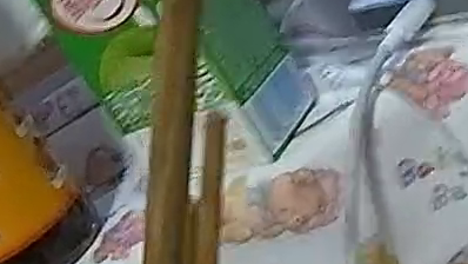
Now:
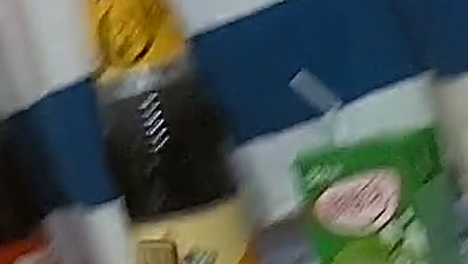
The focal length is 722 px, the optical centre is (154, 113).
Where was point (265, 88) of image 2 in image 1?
out of view
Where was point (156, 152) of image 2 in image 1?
out of view
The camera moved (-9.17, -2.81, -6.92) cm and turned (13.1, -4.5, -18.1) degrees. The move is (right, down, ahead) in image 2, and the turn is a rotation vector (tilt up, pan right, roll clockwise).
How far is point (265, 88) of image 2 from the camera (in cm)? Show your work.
Match in image 1: out of view, so can't triangulate
Depth by eye ≈ 37.0 cm
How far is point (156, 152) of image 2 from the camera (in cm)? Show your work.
Match in image 1: out of view, so can't triangulate
Depth by eye ≈ 32.7 cm
